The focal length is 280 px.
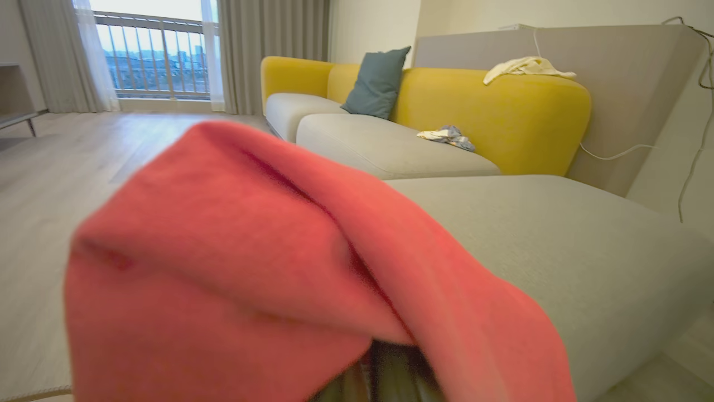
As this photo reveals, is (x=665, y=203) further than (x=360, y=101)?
No

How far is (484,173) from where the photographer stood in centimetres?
101.4

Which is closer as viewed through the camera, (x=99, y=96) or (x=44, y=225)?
(x=44, y=225)

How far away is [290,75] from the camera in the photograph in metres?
2.82

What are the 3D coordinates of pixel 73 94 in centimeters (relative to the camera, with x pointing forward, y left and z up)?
(274.7, 294.0, 111.7)

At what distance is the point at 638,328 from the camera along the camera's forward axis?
1.355 ft

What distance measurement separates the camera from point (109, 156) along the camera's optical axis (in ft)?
5.60

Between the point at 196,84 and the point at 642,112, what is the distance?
13.328 ft

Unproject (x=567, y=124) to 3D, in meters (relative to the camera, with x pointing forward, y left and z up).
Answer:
(1.026, -0.793, 0.290)

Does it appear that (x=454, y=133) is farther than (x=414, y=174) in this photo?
Yes

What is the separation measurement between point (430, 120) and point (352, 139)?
22.68 inches

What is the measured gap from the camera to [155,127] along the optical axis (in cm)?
248.8

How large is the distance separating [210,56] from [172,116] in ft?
3.02

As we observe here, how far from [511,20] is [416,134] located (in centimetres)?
113.2

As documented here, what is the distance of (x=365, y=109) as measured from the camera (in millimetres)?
1772

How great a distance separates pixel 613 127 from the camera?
3.305ft

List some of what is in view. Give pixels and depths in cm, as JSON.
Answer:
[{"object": "yellow-backed sofa", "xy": [502, 105], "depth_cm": 110.5}, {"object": "blue cushion", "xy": [379, 81], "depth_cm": 173.0}]

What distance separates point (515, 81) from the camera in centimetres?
108.0
